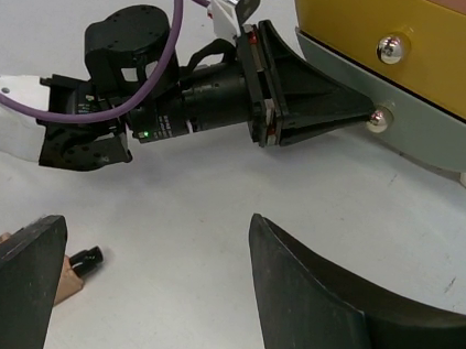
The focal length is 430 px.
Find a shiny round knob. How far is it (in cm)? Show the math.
Position in the image: (391, 48)
Opposite edges: (391, 35), (391, 64)
Apparent size = 64 - 35 = 29 px
Real size ≈ 2.1 cm
Depth = focal length · real size / apparent size = 430 · 2.1 / 29 = 31.1 cm
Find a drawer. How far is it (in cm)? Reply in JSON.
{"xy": [463, 63], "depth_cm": 27.6}
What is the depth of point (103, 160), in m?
0.396
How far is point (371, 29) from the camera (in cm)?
31.9
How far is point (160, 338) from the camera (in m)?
0.383
